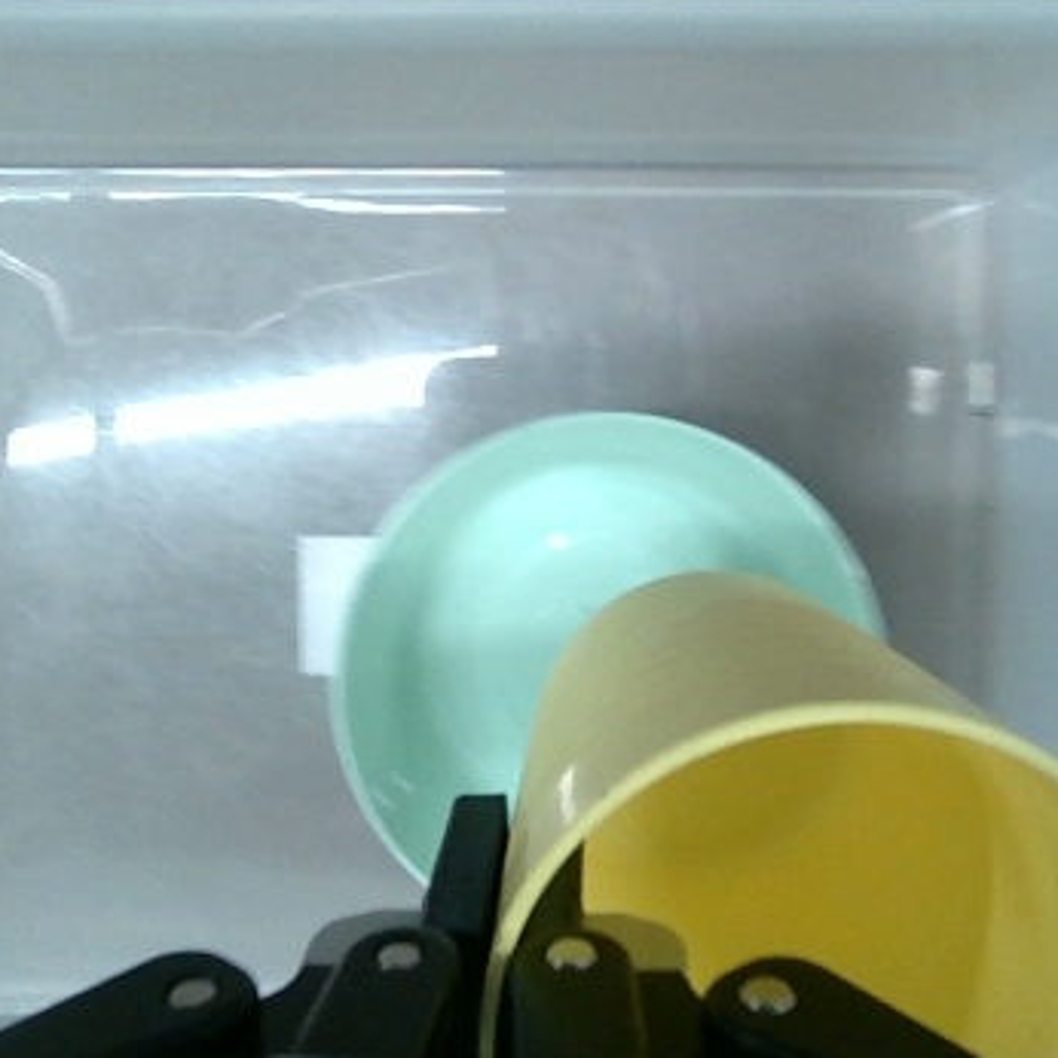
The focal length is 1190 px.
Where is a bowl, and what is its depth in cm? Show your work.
Pixel: (518, 606)
Edge pixels: (332, 723), (793, 477)
Apparent size = √((793 − 332)² + (723 − 477)²) = 523 px
Actual size ≈ 12.0 cm
Distance from the camera = focal length × actual size / apparent size = 1190 × 12.0 / 523 = 27.3 cm
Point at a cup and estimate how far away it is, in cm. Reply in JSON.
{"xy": [885, 897], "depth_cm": 18.8}
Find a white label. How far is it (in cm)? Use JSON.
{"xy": [316, 606], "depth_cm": 30.3}
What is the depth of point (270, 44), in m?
0.207
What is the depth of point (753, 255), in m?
0.297
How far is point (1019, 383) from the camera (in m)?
0.292
